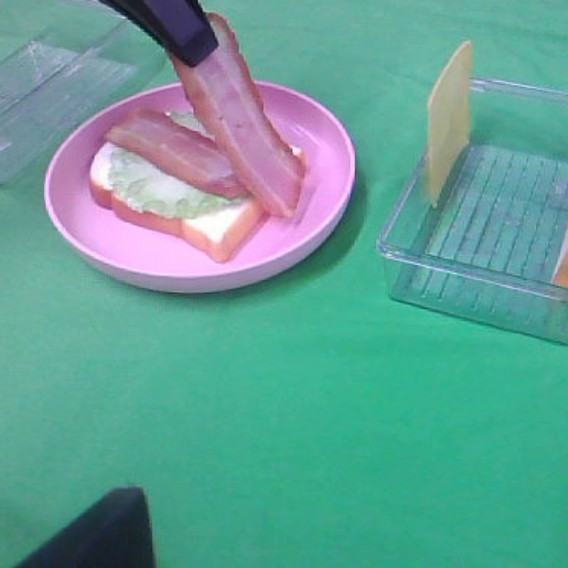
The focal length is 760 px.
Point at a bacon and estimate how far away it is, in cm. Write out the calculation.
Position in the image: (223, 93)
Edge pixels: (211, 135), (262, 108)
Apparent size = √((262 - 211)² + (135 - 108)²) = 58 px
Real size ≈ 3.5 cm
Depth = focal length × real size / apparent size = 760 × 3.5 / 58 = 45.9 cm
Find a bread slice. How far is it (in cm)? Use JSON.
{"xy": [218, 232], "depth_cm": 48.6}
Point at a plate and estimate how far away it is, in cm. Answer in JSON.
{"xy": [143, 258], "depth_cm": 49.9}
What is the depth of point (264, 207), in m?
0.514
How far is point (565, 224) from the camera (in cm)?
52.2
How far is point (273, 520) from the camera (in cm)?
38.3
